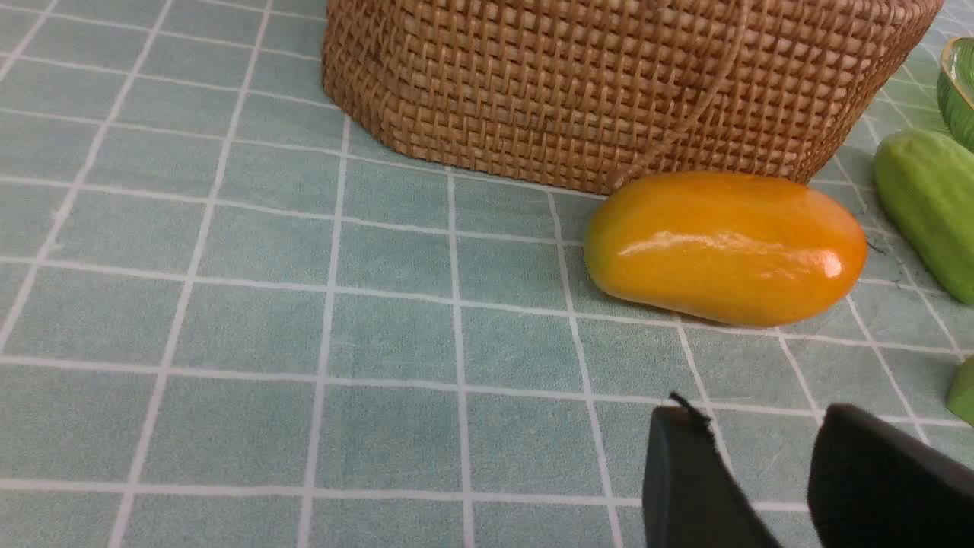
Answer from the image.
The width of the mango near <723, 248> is 6.1 centimeters.
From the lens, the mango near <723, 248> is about 26.0 centimeters away.
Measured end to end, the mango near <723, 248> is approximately 11.1 centimeters.
